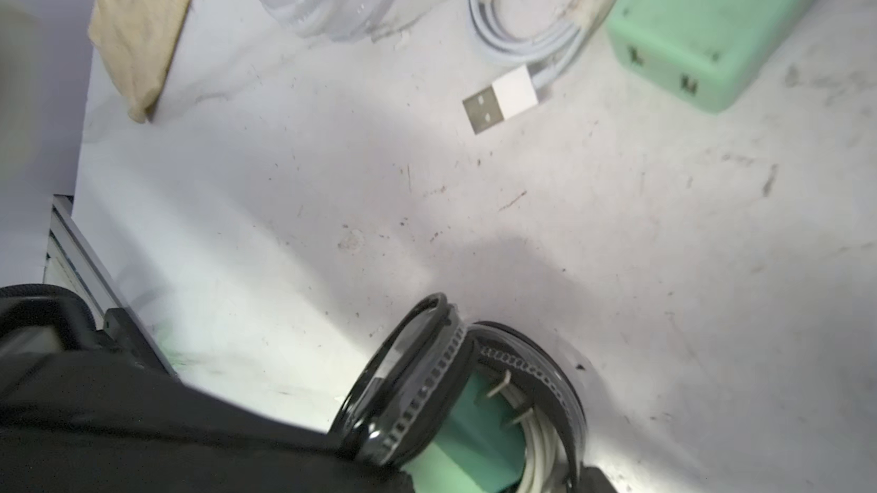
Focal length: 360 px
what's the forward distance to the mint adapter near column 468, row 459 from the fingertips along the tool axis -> 16 mm
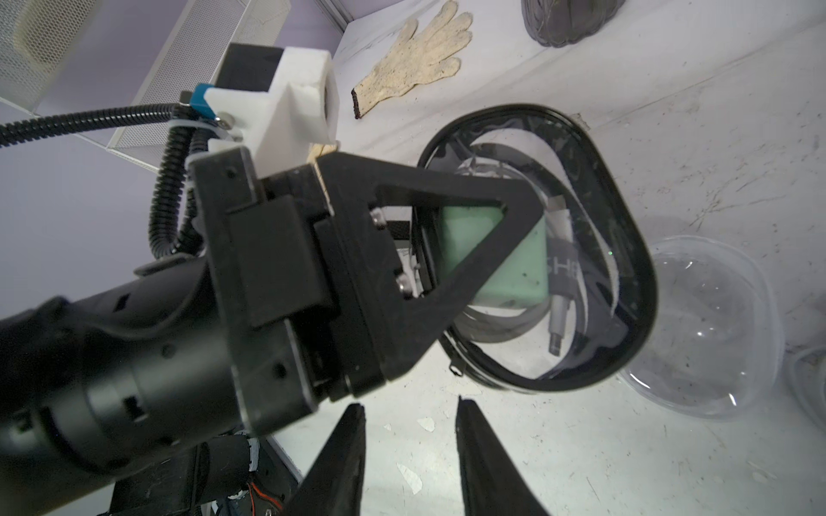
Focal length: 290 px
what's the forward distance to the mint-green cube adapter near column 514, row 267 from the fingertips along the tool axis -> 31 mm
